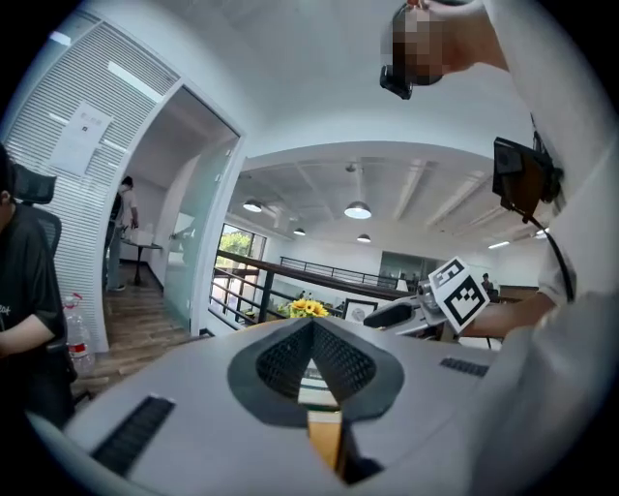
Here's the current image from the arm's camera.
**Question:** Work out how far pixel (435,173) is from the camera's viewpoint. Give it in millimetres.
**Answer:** 2498 mm

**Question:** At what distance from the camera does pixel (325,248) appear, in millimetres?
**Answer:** 6017 mm

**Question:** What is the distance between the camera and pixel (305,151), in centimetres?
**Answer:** 122.4 cm

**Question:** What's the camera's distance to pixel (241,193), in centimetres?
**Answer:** 414.7 cm

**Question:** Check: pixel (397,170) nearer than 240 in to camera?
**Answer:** Yes

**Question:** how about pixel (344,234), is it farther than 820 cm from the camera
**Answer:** No

